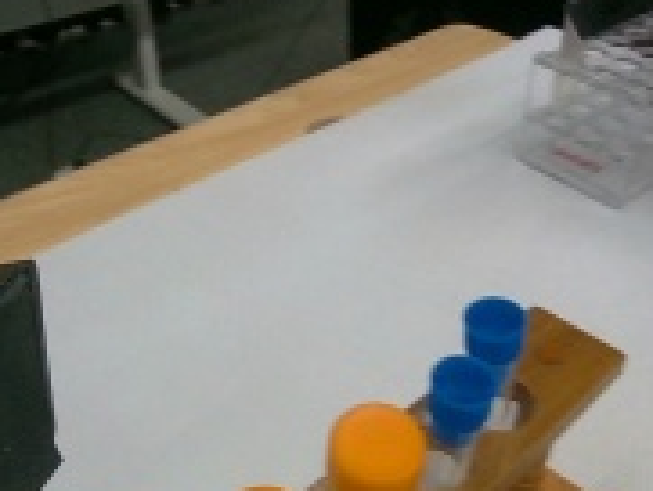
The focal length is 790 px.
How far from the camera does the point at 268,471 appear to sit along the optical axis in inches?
12.26

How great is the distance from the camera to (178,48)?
7.428 feet

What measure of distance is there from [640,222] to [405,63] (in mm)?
298

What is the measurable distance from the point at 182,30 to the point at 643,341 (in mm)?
2209

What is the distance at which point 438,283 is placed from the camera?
1.336 ft

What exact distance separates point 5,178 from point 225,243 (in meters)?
1.40

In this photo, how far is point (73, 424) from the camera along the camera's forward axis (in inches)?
13.08

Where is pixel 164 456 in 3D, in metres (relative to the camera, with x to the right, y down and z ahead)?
(-0.065, 0.086, 0.318)

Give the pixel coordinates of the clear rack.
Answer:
(643, 102)

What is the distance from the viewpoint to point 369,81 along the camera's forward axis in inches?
25.72

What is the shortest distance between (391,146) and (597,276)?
174 mm

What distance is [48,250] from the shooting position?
43.3 centimetres

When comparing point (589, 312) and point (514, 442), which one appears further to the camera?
point (589, 312)

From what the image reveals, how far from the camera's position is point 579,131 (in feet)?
1.55

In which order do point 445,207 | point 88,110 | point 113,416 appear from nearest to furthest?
point 113,416
point 445,207
point 88,110

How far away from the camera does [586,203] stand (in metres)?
0.47

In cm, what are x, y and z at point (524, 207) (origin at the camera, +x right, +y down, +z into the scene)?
(11.9, -2.3, 46.6)

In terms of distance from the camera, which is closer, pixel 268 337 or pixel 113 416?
pixel 113 416
